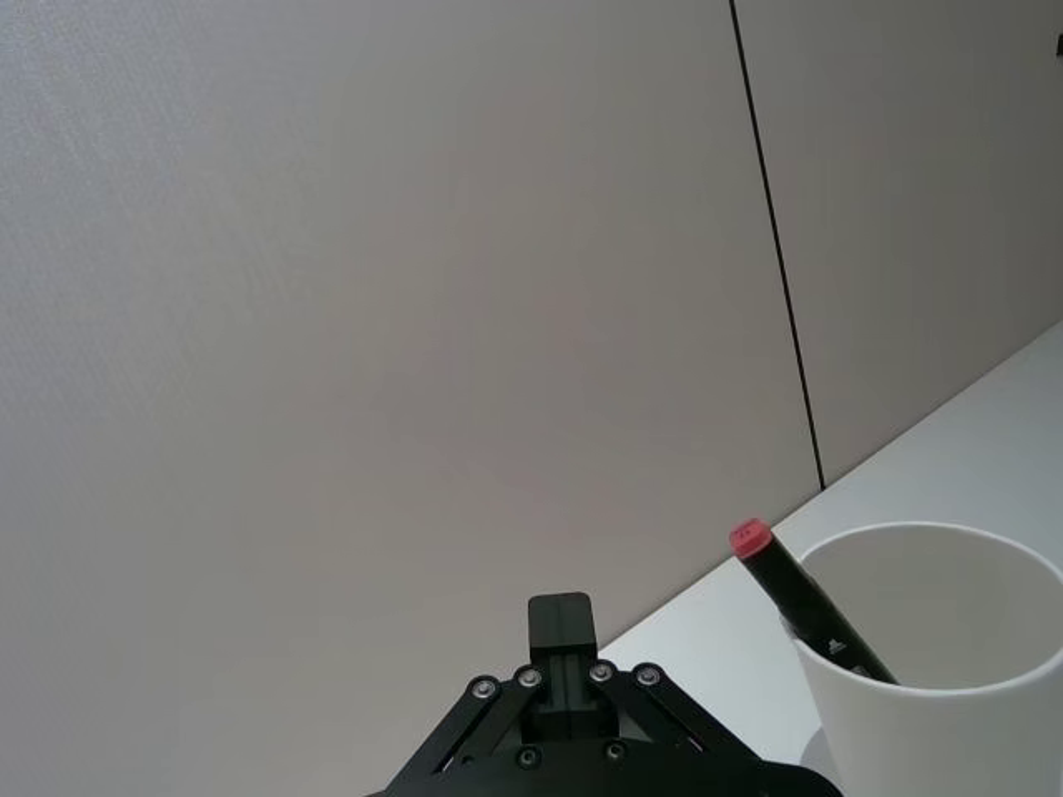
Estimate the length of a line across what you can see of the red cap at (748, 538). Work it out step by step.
Real size ≈ 1.3 cm
Edges: (731, 547), (768, 528)
Size in pixels = √((768 − 731)² + (547 − 528)²) = 42 px
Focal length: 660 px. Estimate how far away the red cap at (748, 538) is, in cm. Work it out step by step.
Distance = focal length × real size ÷ size in pixels = 660 × 1.3 ÷ 42 = 20.4 cm
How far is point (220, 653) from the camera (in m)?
0.296
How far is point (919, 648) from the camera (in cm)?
25.9
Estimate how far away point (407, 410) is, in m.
0.328
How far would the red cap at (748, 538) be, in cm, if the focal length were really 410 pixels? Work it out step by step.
Distance = focal length × real size ÷ size in pixels = 410 × 1.3 ÷ 42 = 12.7 cm
